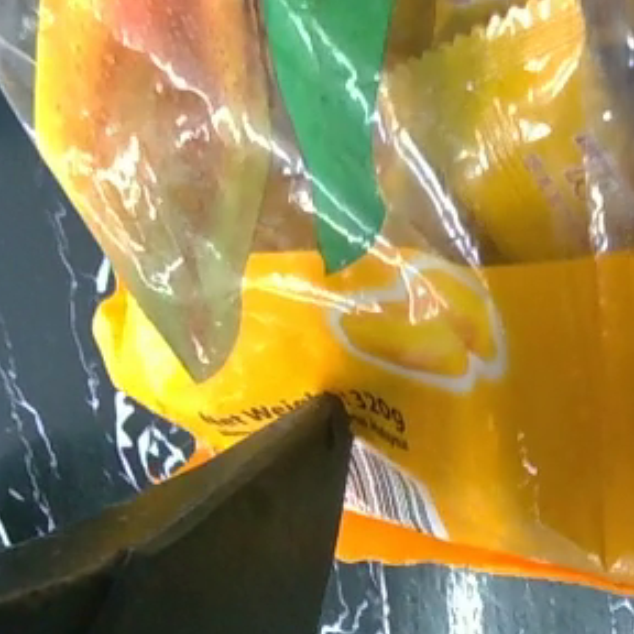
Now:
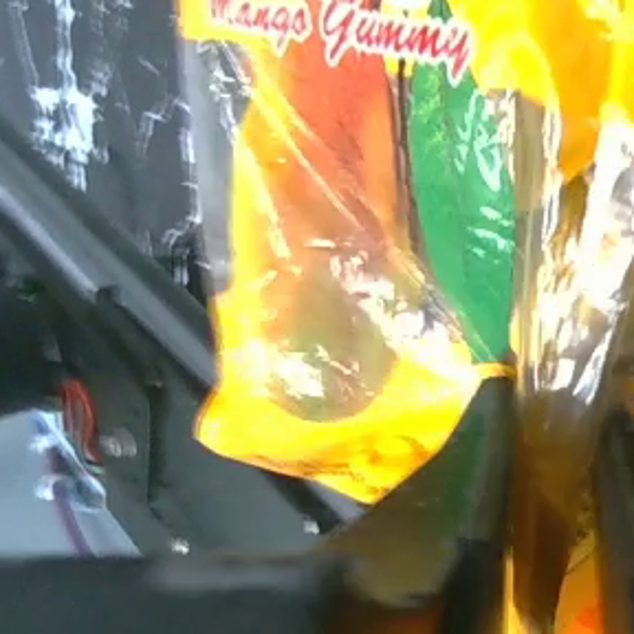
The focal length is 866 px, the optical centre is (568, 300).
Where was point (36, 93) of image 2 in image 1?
out of view
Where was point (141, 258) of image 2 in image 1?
out of view
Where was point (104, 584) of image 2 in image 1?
on the gripper
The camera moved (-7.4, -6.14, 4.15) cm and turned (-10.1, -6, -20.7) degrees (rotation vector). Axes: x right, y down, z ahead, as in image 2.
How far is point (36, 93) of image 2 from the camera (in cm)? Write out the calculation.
In image 1: out of view, so can't triangulate
Depth by eye ≈ 39.7 cm
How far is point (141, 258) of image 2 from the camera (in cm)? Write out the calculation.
In image 1: out of view, so can't triangulate
Depth by eye ≈ 36.5 cm
